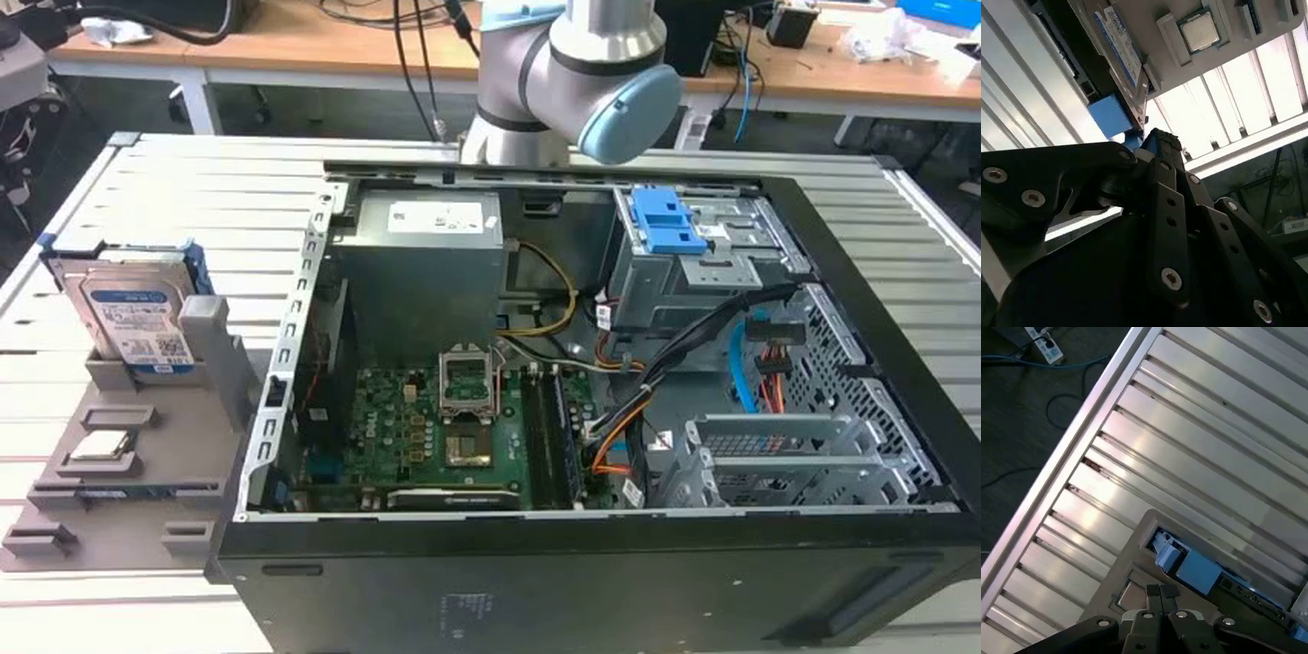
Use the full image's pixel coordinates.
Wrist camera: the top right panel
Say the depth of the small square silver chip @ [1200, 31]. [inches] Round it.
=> 11
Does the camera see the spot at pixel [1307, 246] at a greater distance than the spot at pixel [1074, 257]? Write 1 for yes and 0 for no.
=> 1
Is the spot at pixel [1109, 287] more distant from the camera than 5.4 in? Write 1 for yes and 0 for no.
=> 0
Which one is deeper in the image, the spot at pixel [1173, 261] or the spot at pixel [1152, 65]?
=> spot at pixel [1152, 65]
